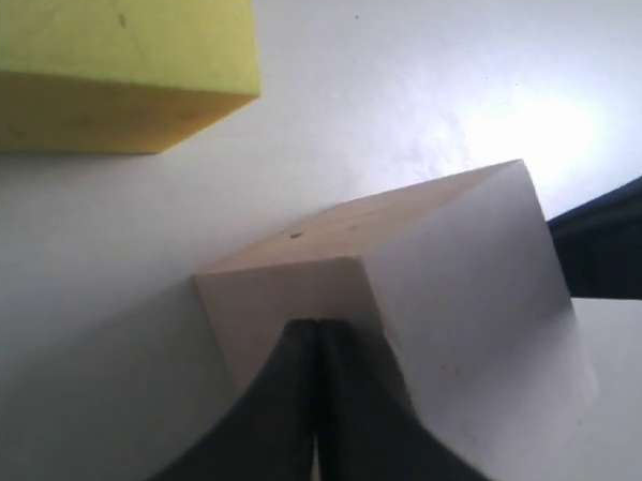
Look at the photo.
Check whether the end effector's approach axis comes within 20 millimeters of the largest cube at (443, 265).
Nope
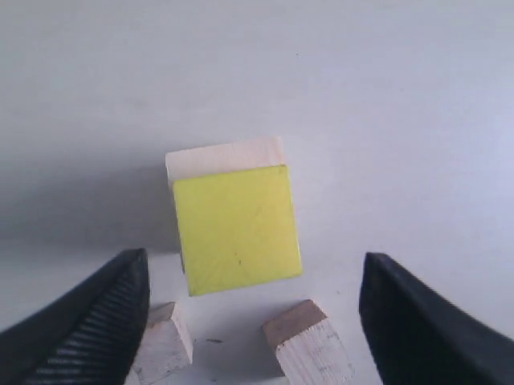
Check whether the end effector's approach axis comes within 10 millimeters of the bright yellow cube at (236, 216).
Nope
